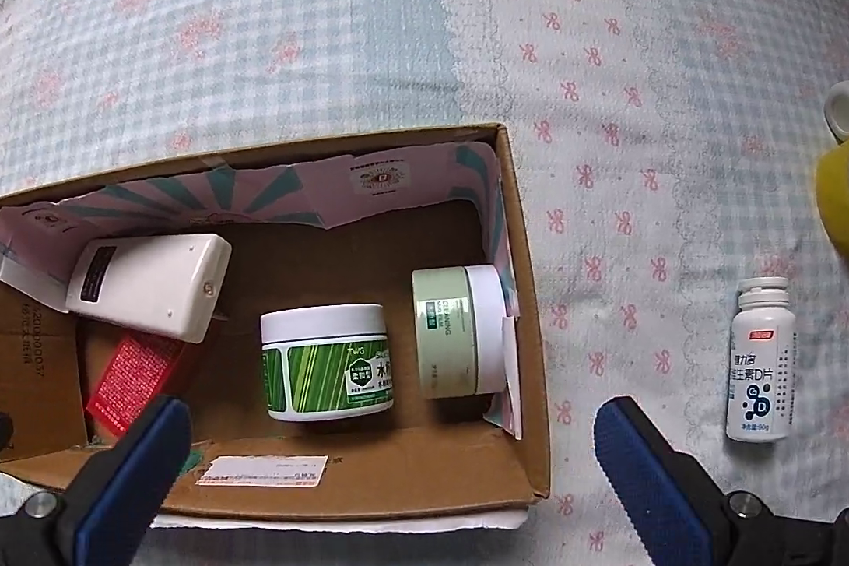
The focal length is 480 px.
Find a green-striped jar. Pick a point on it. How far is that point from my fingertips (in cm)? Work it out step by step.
Where the fingertips would meet: pixel (391, 386), depth ≈ 12.9 cm
Green-striped jar: pixel (326, 356), depth ≈ 22.5 cm
Forward = object depth - fingertip depth = 22.5 - 12.9 = 9.6 cm
Right of the fingertips ≈ -3.1 cm
Down from the fingertips ≈ 1.3 cm
Distance = √(forward² + right² + down²) = √(9.6² + (-3.1)² + 1.3²) = 10.2 cm
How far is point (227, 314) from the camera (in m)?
0.278
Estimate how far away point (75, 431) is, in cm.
25.6
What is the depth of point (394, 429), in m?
0.263
